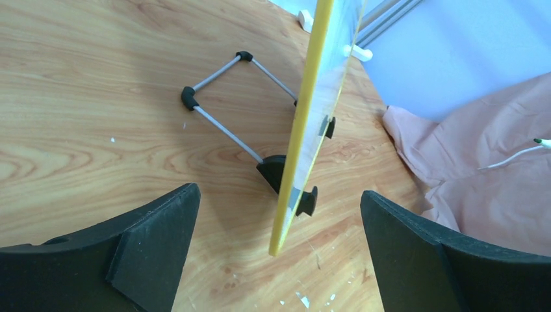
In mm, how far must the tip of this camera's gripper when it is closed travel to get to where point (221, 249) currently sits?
96

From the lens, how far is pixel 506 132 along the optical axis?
23.09 inches

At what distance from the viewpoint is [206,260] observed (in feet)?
0.669

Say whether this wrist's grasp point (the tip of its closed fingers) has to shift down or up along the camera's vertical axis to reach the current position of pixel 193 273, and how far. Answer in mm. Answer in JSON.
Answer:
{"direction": "down", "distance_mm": 61}

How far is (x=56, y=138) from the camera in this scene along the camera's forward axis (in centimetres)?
17.3

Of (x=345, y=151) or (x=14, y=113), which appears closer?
(x=14, y=113)

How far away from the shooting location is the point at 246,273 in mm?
222

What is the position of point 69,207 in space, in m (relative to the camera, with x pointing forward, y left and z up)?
(0.161, 0.123, -0.028)

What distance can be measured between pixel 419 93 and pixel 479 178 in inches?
12.71

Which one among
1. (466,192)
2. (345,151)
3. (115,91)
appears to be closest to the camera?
(115,91)

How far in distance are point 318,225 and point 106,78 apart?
0.810 ft

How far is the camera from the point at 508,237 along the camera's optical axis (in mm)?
476

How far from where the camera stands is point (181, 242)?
124mm

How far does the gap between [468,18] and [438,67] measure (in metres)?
0.133

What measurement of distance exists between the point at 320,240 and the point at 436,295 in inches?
9.33

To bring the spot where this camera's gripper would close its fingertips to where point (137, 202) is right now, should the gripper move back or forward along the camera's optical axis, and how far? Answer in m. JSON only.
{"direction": "forward", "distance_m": 0.040}

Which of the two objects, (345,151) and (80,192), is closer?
(80,192)

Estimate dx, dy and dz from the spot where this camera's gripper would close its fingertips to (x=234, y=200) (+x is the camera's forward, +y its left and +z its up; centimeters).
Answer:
(10.1, 4.0, -1.8)

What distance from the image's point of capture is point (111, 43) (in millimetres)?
236

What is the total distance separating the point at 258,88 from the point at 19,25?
0.756ft

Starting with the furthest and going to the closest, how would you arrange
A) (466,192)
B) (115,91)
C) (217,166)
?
(466,192) > (217,166) > (115,91)

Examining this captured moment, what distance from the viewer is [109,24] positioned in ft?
0.798

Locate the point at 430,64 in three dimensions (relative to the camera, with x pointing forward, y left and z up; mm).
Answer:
(785, -423, 268)

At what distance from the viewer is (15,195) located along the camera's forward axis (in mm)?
147

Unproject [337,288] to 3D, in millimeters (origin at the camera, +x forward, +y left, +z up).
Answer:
(289, -59, -134)

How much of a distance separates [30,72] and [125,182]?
0.092m

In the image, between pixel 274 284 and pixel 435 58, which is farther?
pixel 435 58
